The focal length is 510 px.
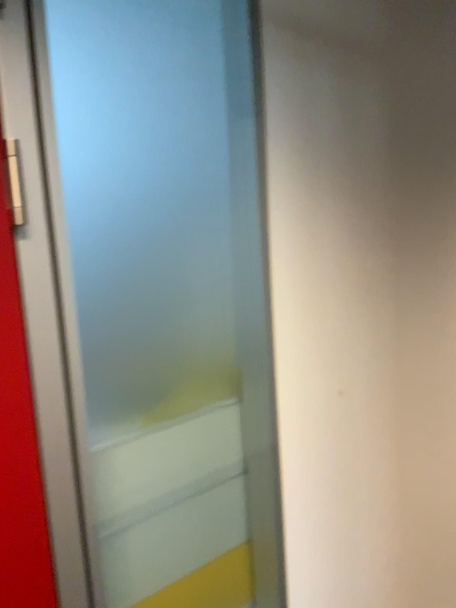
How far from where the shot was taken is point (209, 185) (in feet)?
3.60

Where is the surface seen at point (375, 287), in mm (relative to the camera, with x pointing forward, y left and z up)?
(1371, -397, 27)

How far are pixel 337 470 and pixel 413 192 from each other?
820 millimetres

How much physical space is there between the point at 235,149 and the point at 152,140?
7.4 inches

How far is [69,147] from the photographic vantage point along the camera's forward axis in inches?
35.6

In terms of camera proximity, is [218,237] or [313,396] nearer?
[218,237]

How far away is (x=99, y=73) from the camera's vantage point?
3.03 ft

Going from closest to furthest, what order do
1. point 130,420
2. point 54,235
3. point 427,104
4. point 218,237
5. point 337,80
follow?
point 54,235, point 130,420, point 218,237, point 337,80, point 427,104

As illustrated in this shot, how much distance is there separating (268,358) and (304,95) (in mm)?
591

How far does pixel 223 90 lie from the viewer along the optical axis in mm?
1080

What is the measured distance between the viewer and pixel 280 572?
1.18 meters

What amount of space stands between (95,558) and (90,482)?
138 mm

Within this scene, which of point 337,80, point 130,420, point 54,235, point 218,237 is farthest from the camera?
point 337,80

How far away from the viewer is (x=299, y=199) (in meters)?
1.14

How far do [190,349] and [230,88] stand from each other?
56cm

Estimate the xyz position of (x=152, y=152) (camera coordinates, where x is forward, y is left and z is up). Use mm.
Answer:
(1018, 149, 289)

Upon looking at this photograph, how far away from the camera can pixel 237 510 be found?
123cm

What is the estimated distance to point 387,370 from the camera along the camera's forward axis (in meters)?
1.43

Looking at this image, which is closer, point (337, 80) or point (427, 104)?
point (337, 80)

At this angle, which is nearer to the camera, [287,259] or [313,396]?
[287,259]

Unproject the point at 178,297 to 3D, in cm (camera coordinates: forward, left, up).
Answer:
(107, 10, 0)

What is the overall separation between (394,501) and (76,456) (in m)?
1.06

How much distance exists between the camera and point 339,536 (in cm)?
132
